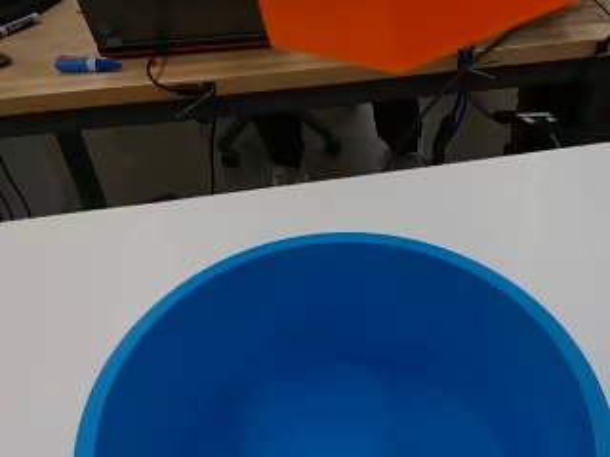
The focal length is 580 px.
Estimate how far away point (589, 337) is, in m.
0.33
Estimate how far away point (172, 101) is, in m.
0.95
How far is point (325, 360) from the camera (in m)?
0.29
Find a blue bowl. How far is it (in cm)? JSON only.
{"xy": [345, 345], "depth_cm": 28.7}
